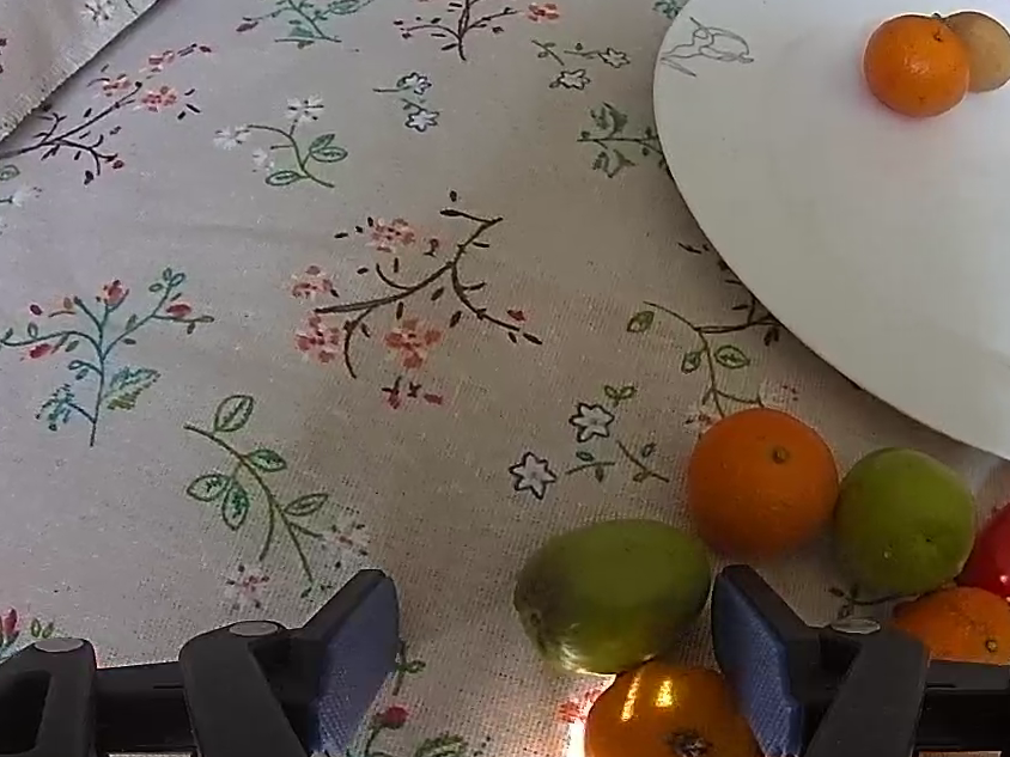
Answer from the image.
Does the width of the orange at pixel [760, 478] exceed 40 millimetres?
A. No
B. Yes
A
